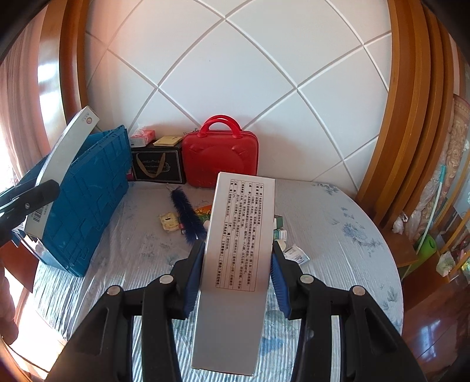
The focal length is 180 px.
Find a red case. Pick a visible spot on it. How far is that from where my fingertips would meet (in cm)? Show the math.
Where the fingertips would meet: pixel (236, 248), depth ≈ 12.9 cm
Red case: pixel (209, 151), depth ≈ 65.3 cm
Ahead = object depth - fingertip depth = 65.3 - 12.9 = 52.4 cm
Right of the fingertips ≈ -9.7 cm
Down from the fingertips ≈ -21.1 cm
Total distance = sqrt(ahead^2 + right^2 + down^2) = sqrt(52.4^2 + (-9.7)^2 + (-21.1)^2) = 57.3 cm
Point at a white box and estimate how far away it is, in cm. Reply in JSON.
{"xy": [238, 247], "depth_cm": 10.6}
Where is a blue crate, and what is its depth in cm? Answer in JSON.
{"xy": [93, 186], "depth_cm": 44.0}
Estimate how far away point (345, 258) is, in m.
0.50
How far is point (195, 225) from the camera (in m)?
0.56
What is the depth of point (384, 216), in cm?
79.1
